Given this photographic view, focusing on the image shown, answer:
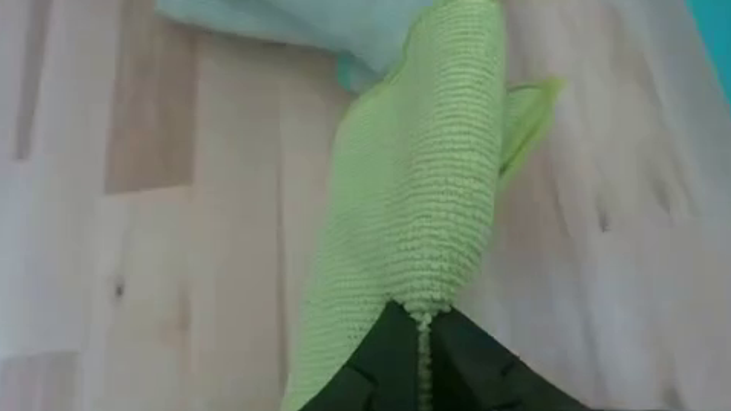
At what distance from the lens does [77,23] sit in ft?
0.93

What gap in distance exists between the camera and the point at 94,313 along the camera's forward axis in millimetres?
219

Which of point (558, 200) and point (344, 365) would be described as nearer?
point (344, 365)

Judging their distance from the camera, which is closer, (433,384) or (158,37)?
(433,384)

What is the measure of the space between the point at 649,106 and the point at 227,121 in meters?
0.20

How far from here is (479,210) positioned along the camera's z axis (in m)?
0.11

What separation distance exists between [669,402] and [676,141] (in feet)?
0.36

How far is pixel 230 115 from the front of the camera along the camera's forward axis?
24.9cm

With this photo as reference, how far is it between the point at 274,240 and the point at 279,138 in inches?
2.04

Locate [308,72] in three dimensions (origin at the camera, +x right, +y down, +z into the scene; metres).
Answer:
(-0.029, -0.066, 0.253)

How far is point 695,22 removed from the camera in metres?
0.24

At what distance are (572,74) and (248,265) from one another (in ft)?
0.57

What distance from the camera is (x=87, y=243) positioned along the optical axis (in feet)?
0.76

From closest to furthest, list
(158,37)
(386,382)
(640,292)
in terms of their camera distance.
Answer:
1. (386,382)
2. (640,292)
3. (158,37)

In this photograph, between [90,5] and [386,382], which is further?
[90,5]

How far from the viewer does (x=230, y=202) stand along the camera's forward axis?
0.23m

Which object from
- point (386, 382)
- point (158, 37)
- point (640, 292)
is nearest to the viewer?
point (386, 382)

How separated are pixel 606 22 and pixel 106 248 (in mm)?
262

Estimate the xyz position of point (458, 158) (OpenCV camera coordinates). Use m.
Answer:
(0.021, -0.011, 0.115)

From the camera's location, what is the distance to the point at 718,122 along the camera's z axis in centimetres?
21.9

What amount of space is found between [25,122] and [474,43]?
24.7 cm

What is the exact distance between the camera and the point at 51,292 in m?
0.23

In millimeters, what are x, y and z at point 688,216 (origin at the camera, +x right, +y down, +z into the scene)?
(134, 5, 206)
